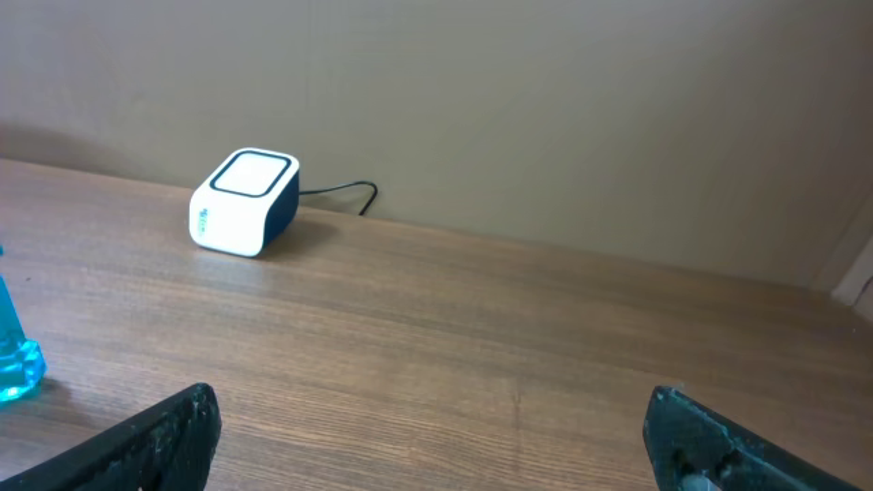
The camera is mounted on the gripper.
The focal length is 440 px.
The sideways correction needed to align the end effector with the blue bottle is 26.6cm left.
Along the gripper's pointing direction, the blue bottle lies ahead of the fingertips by 15.2cm.
